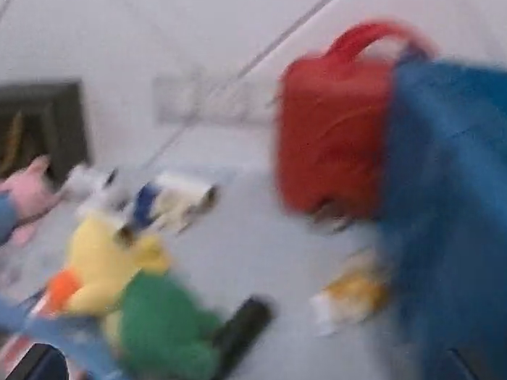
Is the red toy suitcase at column 334, row 96 lost if only the left half of the frame is kept?
[a] no
[b] yes
b
Would the red toy suitcase at column 334, row 96 be in the half of this photo touching the neighbouring image if the neighbour went on the left?
[a] yes
[b] no
b
